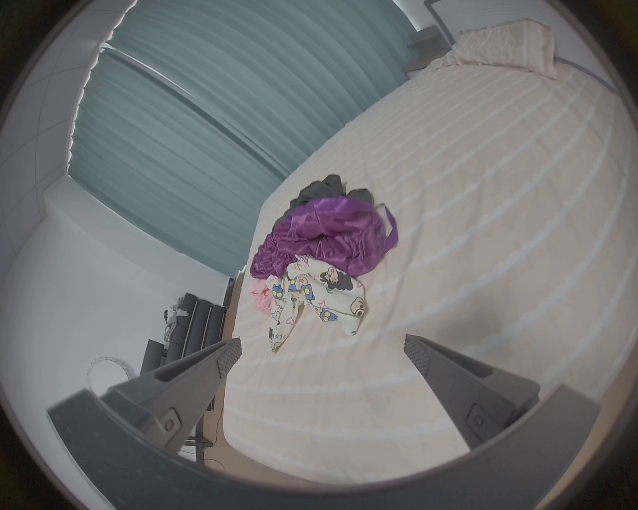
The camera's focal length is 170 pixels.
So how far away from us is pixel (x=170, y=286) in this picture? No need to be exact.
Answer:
1.6 m
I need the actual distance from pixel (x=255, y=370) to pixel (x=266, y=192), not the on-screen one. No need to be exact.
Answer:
1.5 m
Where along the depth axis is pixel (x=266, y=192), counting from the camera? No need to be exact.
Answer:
1.5 m
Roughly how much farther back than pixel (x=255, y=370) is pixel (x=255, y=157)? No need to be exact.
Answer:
0.8 m
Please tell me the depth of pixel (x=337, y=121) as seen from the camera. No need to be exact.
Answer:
1.1 m
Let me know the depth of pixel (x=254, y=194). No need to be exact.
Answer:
1.5 m
